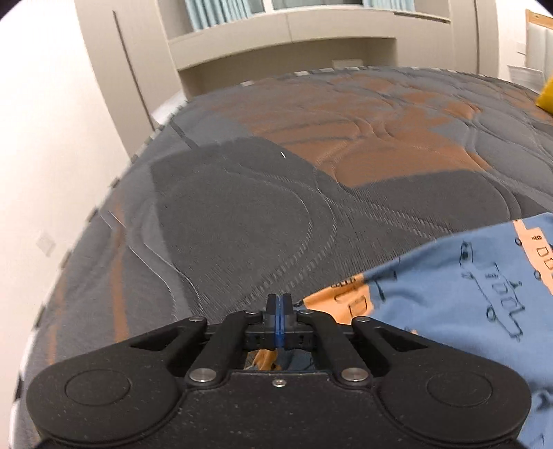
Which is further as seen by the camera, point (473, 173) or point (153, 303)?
point (473, 173)

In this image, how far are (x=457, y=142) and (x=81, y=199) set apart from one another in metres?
1.544

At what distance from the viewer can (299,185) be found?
0.992ft

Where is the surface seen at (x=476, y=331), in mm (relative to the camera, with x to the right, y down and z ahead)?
(120, 58, 118)

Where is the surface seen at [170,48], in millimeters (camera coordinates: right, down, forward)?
(-642, -1098, 1092)

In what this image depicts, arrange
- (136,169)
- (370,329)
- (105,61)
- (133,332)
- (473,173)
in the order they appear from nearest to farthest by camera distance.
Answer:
1. (370,329)
2. (133,332)
3. (473,173)
4. (136,169)
5. (105,61)

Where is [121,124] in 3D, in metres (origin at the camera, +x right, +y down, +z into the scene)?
(-1.055, -0.747, 1.343)

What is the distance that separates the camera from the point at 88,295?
0.228 meters

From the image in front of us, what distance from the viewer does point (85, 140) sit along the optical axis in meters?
1.082

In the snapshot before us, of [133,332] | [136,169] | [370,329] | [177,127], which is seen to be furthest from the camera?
[177,127]

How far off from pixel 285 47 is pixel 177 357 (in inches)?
75.71

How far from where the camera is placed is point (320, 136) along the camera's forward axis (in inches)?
15.65

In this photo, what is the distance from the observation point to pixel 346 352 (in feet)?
0.241

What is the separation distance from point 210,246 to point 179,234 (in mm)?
51

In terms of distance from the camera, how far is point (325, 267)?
210 millimetres

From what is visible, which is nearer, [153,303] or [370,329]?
[370,329]

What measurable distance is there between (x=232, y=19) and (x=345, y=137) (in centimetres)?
173.5

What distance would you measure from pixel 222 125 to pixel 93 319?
469 mm

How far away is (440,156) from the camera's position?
31.0 cm

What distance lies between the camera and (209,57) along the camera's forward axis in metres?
1.175

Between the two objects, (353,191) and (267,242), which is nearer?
(267,242)

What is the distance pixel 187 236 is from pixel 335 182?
0.178m

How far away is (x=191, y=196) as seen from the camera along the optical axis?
32.6 centimetres
